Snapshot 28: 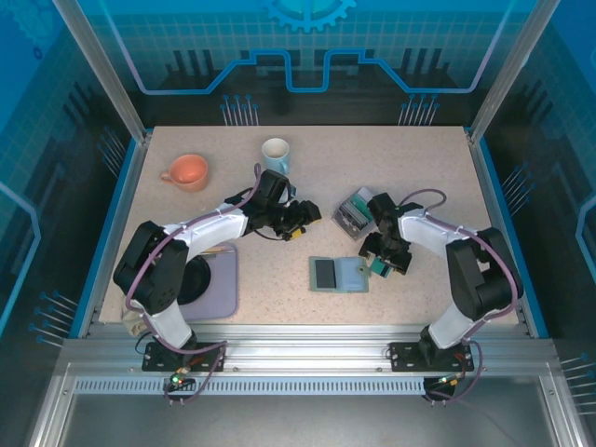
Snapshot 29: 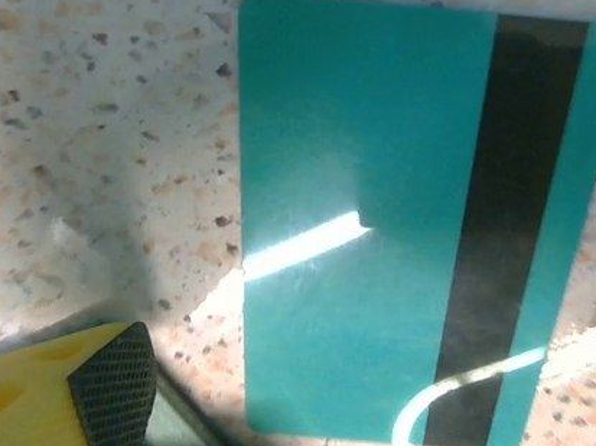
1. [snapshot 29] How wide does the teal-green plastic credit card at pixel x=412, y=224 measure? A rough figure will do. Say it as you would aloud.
Two inches
